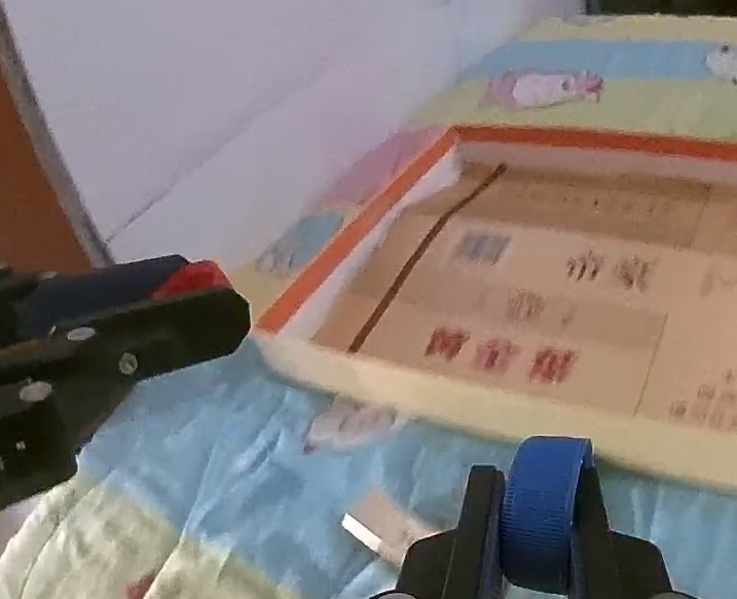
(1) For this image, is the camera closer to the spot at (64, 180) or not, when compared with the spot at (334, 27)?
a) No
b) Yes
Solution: b)
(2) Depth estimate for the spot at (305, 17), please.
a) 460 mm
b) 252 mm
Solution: a)
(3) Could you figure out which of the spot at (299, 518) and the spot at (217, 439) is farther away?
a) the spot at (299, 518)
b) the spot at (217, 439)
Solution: b)
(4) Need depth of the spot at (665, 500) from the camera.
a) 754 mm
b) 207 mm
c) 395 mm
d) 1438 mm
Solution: b)
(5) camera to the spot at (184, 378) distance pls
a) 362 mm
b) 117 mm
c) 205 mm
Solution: a)
